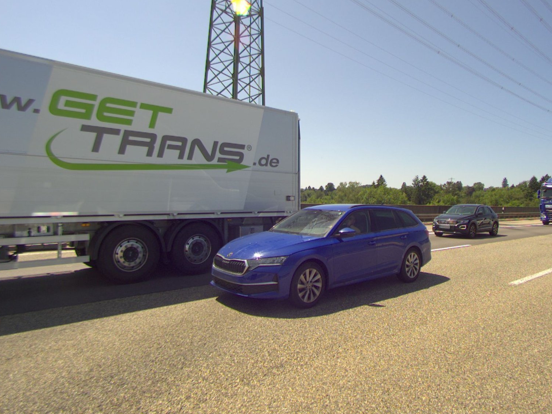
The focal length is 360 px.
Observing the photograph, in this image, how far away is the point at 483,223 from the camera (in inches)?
647

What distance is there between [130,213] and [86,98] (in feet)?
6.52

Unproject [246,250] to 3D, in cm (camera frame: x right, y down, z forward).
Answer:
(-42, 60, 536)

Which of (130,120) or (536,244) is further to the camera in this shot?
(536,244)

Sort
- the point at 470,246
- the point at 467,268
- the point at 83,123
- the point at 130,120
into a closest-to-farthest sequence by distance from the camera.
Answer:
the point at 83,123, the point at 130,120, the point at 467,268, the point at 470,246

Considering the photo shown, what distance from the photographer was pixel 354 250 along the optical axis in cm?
574

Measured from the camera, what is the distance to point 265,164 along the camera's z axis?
8505 millimetres

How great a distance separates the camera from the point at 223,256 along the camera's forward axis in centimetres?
560

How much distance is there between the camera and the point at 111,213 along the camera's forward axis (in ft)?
21.4

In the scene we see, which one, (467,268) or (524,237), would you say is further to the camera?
(524,237)

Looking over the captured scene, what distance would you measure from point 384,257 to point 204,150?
411 centimetres

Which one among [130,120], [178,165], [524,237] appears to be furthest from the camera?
[524,237]

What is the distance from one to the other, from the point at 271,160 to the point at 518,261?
6.94m

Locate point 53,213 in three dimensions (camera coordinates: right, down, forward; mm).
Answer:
(-3516, 104, 6034)

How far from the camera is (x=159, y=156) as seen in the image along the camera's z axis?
7.00 metres

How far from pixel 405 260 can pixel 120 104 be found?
583cm

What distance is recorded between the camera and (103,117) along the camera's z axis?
254 inches

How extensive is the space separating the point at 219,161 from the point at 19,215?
3500 mm

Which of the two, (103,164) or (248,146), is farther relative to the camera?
(248,146)

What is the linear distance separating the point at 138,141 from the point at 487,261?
8667 mm

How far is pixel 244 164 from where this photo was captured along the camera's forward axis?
8.18 meters

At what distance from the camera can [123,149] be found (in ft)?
21.7

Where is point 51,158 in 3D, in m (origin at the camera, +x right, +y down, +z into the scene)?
(-3.55, -0.74, 6.00)
